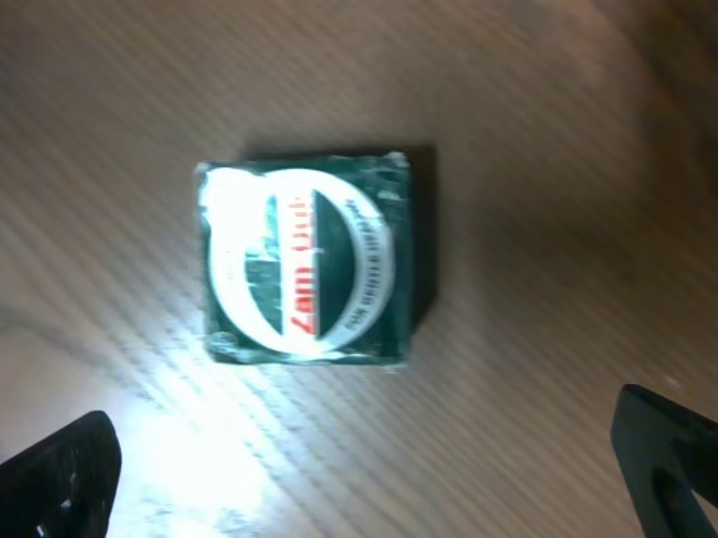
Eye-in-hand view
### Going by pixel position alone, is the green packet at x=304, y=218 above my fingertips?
Yes.

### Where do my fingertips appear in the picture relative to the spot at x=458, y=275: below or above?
In the picture, the fingertips are below the spot at x=458, y=275.

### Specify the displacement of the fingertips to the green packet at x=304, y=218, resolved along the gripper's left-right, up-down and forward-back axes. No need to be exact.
Roughly 0.01 meters to the left, 0.02 meters up and 0.06 meters forward.

